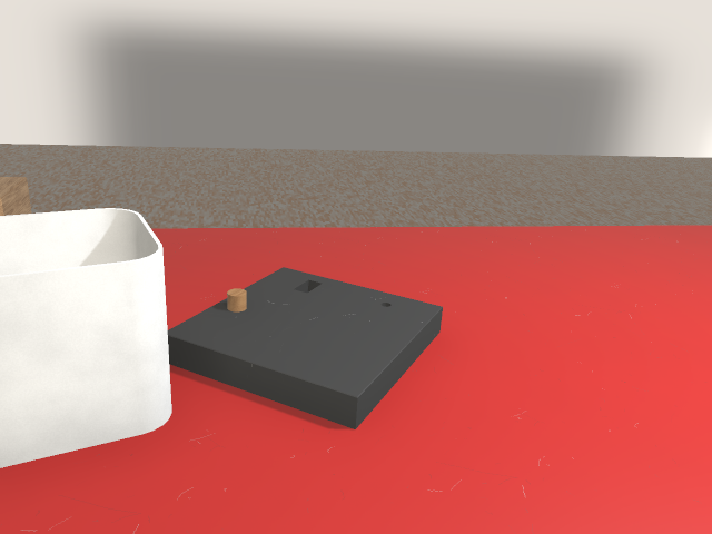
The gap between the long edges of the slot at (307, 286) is 13 mm.
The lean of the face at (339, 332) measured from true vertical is 90°.
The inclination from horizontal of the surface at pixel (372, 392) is 89°.
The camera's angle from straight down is 69°.
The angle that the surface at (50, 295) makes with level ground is 90°.
